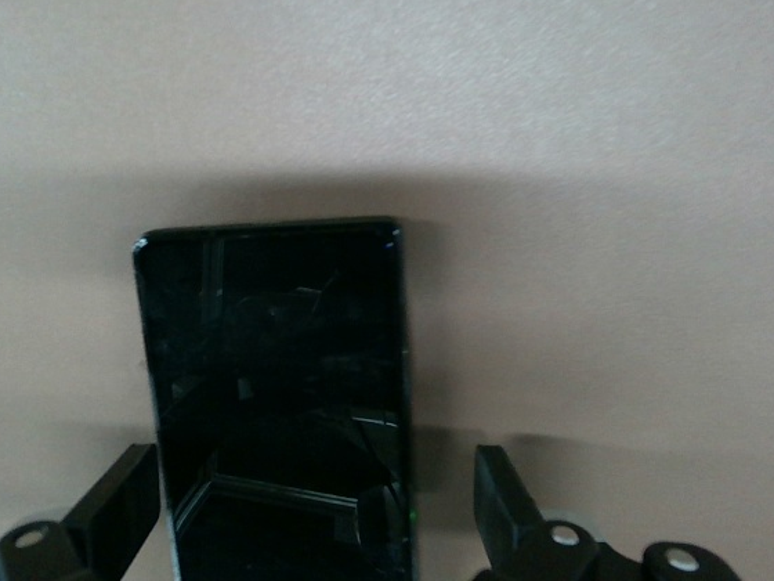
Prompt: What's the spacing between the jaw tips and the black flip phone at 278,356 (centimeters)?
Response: 5.1 centimeters

